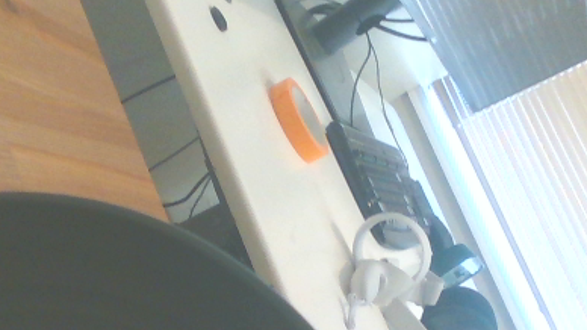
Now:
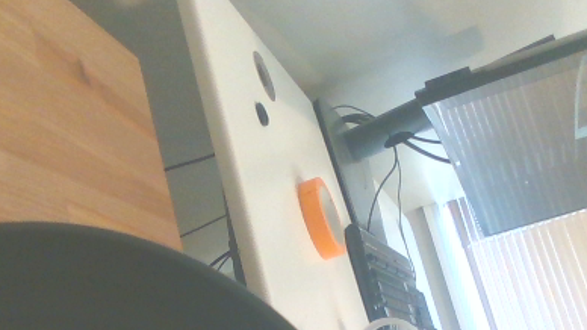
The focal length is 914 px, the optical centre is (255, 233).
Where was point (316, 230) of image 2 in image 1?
[295, 134]
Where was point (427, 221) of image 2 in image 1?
[413, 106]
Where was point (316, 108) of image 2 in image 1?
[279, 3]
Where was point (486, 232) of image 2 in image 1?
[474, 107]
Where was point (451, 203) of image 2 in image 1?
[436, 83]
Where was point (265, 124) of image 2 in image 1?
[224, 30]
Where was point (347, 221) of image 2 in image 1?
[327, 120]
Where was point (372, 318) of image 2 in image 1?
[367, 215]
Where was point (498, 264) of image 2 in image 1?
[491, 138]
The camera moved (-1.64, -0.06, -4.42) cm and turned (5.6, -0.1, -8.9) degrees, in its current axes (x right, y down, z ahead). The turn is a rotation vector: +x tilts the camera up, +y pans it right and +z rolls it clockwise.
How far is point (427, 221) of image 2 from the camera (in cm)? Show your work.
In image 1: (413, 106)
Lens distortion: small
Corrected for the turn = (413, 106) rotated by (-5.6, 0.1, 8.9) degrees = (424, 222)
Shift in x = 424 - 427 = -3 px, too small to triangulate
Depth by eye: about 264.6 cm
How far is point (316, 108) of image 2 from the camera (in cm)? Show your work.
In image 1: (279, 3)
Lens distortion: small
Corrected for the turn = (279, 3) rotated by (-5.6, 0.1, 8.9) degrees = (308, 102)
Shift in x = 308 - 316 = -8 px, too small to triangulate
Depth by eye: about 151.6 cm
